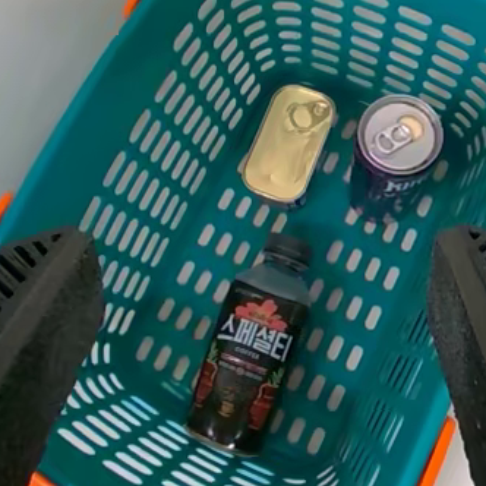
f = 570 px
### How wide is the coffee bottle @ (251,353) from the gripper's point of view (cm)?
About 5.5 cm across.

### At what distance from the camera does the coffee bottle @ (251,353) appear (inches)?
It's about 16.4 in away.

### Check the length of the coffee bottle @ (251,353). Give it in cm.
I make the coffee bottle @ (251,353) about 16.0 cm.

